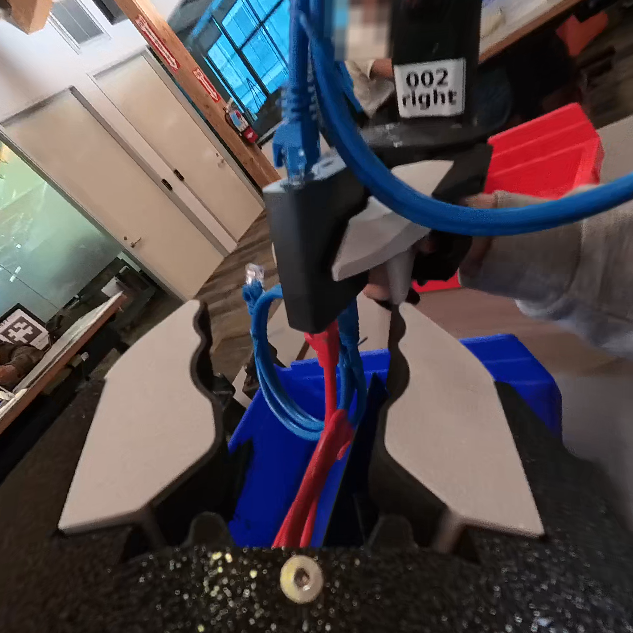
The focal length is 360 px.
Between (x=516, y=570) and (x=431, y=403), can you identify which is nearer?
(x=516, y=570)

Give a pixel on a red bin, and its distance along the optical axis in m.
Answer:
[546,165], 0.523 m

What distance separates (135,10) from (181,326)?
160.76 inches

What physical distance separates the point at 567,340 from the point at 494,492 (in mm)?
366

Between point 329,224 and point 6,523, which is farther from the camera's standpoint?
point 329,224

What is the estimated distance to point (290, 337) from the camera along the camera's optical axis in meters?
0.70

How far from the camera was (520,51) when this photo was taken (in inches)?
60.44

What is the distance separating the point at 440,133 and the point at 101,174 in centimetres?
458.5

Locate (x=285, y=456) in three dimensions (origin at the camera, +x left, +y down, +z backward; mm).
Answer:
(39, 174, -434)

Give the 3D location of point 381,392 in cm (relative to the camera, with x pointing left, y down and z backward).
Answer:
(-6.5, 7.9, -36.9)

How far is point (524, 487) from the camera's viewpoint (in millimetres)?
66

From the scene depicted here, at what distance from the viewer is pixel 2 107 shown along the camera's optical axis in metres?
3.22

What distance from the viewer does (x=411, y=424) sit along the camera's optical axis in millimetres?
78

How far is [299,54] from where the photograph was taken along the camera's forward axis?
0.360ft

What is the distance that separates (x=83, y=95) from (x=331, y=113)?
497.6 centimetres

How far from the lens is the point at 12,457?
4.088 ft

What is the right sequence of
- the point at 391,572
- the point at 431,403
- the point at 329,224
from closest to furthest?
1. the point at 391,572
2. the point at 431,403
3. the point at 329,224

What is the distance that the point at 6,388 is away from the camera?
5.128 ft

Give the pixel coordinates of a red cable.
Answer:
[330,427]

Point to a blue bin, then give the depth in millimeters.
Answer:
(268, 480), 410 millimeters
